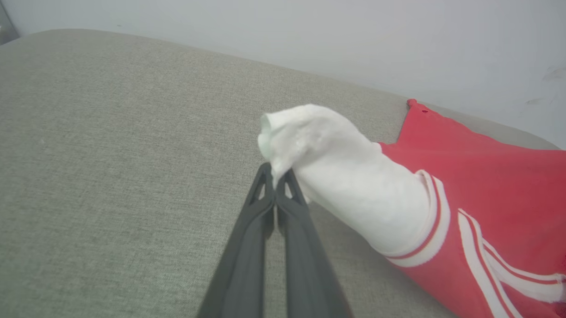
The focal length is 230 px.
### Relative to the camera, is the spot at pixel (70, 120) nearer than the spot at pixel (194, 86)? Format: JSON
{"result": true}

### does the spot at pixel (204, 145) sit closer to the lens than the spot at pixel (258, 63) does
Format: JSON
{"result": true}

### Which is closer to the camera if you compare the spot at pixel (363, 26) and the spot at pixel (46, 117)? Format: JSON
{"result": "spot at pixel (46, 117)"}

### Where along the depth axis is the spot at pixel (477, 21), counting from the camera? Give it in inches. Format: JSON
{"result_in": 18.6}

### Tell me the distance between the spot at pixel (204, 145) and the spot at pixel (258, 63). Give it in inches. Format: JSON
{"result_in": 9.1}

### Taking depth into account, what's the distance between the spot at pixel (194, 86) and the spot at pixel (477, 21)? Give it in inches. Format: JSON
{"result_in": 24.4}

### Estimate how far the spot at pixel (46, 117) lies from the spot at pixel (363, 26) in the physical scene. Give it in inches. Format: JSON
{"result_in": 22.0}

